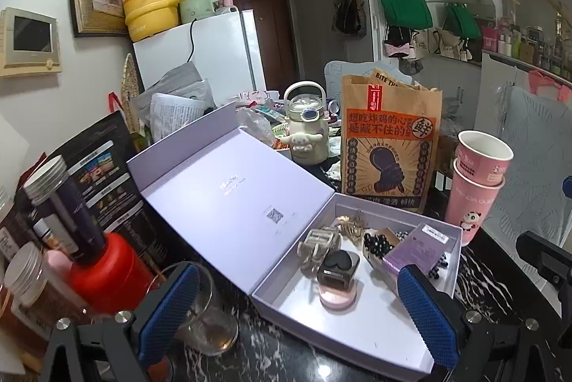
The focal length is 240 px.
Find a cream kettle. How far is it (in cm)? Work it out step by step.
Location: (304, 97)
Opposite edges: (288, 122), (327, 122)
Apparent size = 327 - 288 = 39 px
Actual size: about 8.9 cm
Depth = focal length * actual size / apparent size = 240 * 8.9 / 39 = 54.8 cm
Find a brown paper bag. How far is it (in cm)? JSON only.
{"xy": [391, 124], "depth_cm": 32.4}
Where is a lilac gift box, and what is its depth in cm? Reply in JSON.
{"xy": [232, 196], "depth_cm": 34.8}
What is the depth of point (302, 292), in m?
0.323
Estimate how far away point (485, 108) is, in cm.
121.4
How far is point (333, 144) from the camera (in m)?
0.647
